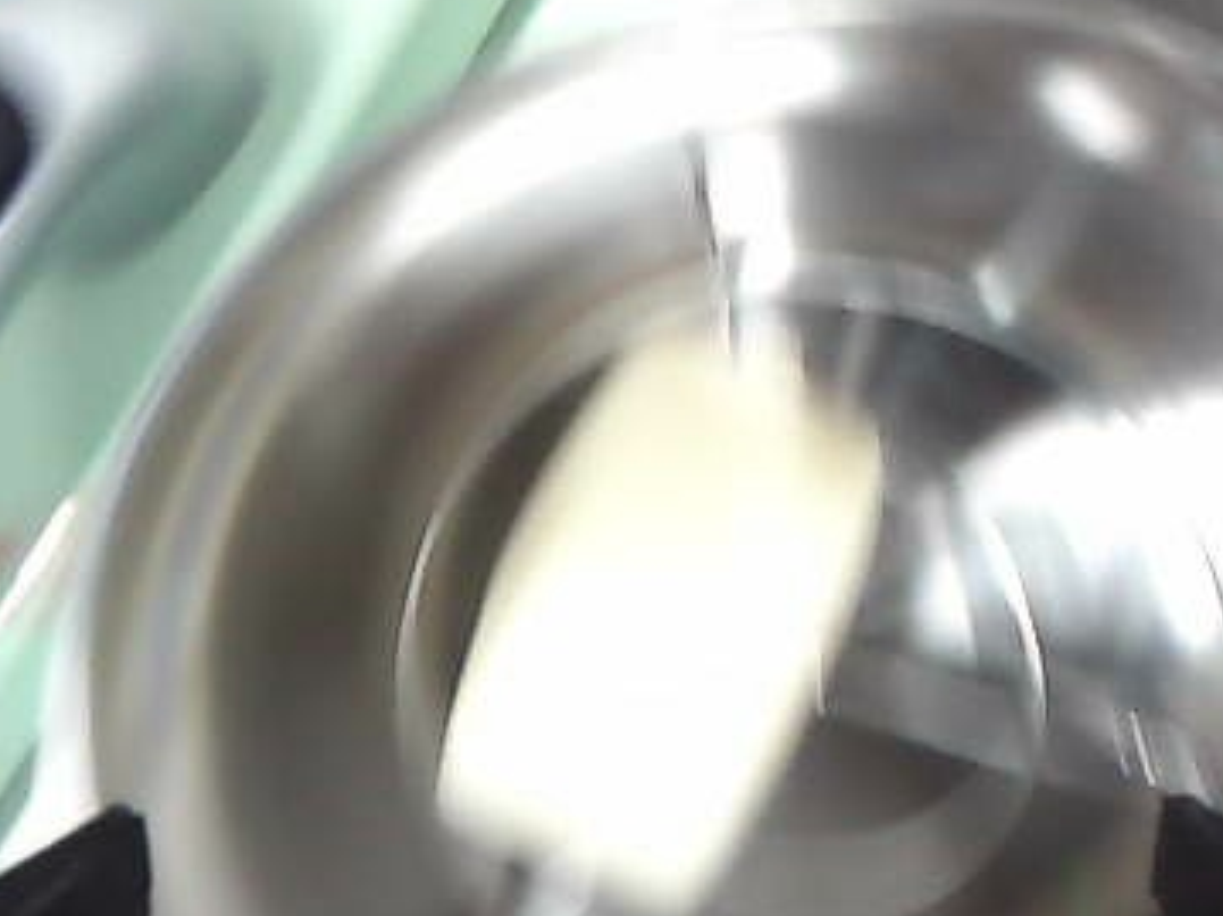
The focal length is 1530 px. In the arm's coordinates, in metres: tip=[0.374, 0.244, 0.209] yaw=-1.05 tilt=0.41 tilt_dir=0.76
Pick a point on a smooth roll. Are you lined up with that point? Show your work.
Smooth roll: at (659, 611)
Spot straight below the gripper: (700, 760)
Gap right in the picture ≈ -0.005 m
Gap up in the picture ≈ 0.017 m
Picture right, in the arm's axes = (cos(yaw), sin(yaw)) = (cos(-1.05), sin(-1.05)) = (0.498, -0.867)
Picture up, in the arm's axes = (-sin(yaw), cos(yaw)) = (0.867, 0.498)
Move = gap right × picture right + gap up × picture up = -0.005 × (0.498, -0.867) + 0.017 × (0.867, 0.498) = (0.012, 0.013) m
Goal = tip + move = (0.374, 0.244) + (0.012, 0.013) = (0.386, 0.257) m
Length of the move = √(0.012² + 0.013²) = 0.018 m
Lined up (within 0.02 m)? 0.018 < 0.02, so yes
